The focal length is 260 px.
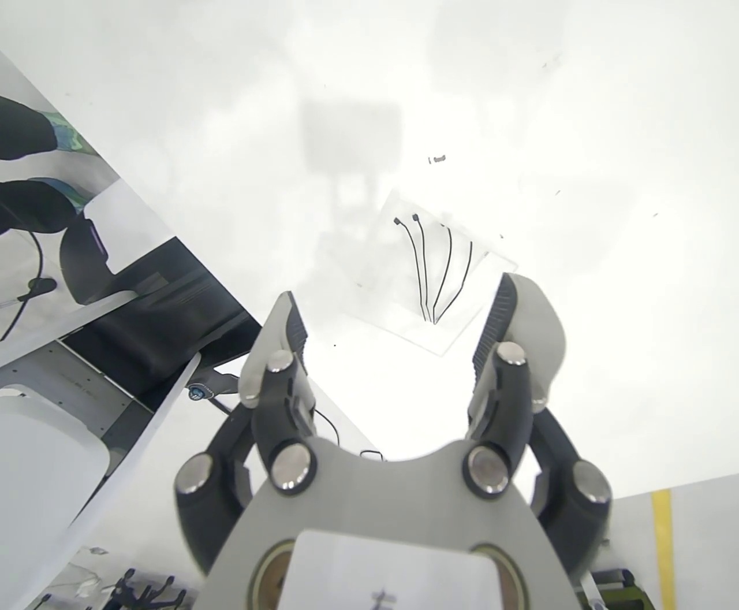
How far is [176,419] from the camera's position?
137.6 centimetres

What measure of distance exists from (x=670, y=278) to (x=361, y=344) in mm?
270

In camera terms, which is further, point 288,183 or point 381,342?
point 381,342

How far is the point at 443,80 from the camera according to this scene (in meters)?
0.159

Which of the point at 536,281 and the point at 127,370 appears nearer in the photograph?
the point at 536,281

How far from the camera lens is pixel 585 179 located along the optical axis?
181mm

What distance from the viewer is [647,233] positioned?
0.197m

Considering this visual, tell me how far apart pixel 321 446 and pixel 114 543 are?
12.526ft

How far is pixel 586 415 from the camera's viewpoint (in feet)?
0.947

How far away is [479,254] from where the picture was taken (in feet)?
0.685

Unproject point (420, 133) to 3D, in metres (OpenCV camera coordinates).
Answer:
(0.019, -0.102, 0.172)

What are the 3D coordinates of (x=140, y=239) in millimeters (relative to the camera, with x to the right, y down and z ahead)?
(-533, -97, 547)

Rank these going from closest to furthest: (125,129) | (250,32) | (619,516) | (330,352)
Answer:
1. (250,32)
2. (125,129)
3. (330,352)
4. (619,516)

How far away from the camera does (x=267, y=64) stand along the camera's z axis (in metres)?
0.158

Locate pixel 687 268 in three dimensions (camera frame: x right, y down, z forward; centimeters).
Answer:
(23.9, -1.3, 20.8)

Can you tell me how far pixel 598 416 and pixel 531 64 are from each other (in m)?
0.343

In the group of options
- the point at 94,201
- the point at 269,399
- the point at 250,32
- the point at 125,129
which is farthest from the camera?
the point at 94,201

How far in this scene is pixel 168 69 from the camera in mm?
161

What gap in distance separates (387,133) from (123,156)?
0.617 feet

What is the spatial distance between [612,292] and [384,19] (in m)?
0.259

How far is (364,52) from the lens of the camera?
155 millimetres

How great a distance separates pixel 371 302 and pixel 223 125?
167mm

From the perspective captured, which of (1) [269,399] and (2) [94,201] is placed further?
(2) [94,201]
